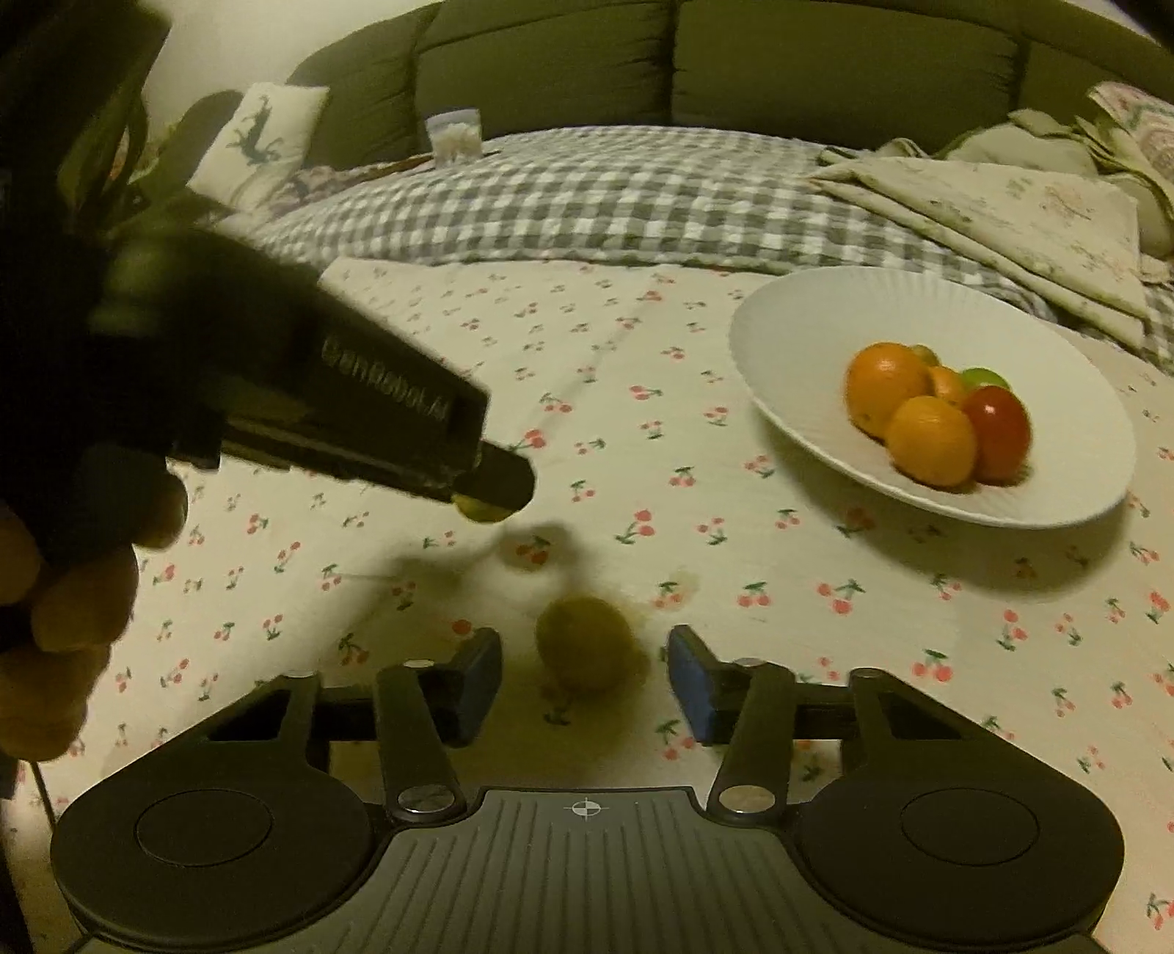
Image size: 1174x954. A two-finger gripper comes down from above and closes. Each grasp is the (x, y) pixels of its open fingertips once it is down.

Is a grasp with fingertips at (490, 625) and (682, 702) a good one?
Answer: Yes

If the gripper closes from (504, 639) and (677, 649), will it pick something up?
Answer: Yes

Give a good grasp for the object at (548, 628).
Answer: [[511, 677], [663, 634]]

